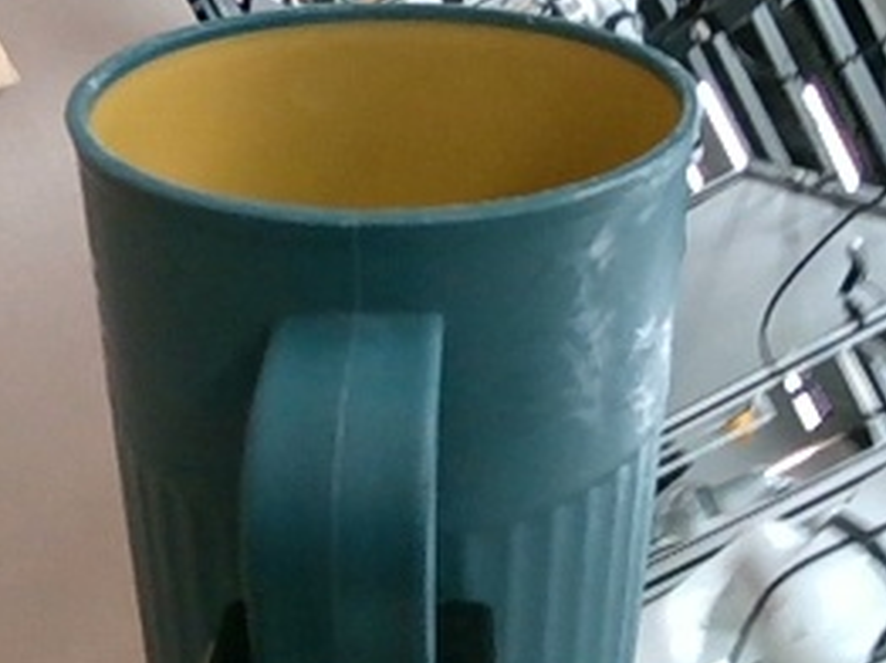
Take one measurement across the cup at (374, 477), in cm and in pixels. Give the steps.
Real size ≈ 7.0 cm
Edge pixels: (129, 513), (657, 436)
Size in pixels = √((657 − 129)² + (513 − 436)²) = 534 px
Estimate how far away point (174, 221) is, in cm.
14.3
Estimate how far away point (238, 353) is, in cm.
14.8
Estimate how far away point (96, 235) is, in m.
0.159
